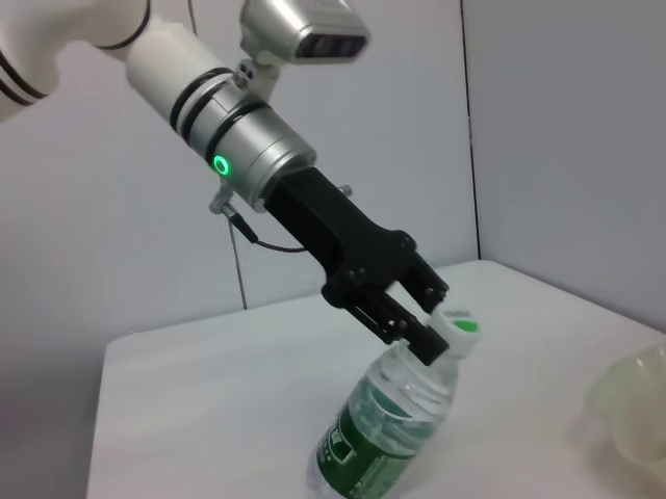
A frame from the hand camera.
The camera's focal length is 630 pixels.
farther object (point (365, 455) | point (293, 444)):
Point (293, 444).
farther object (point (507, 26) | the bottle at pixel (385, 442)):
Point (507, 26).
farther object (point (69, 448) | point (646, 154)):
Point (69, 448).
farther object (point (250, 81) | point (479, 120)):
Point (479, 120).
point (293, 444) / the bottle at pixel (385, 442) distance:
0.18m.
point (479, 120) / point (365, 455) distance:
0.68m.
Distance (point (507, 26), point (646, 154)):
0.29m.
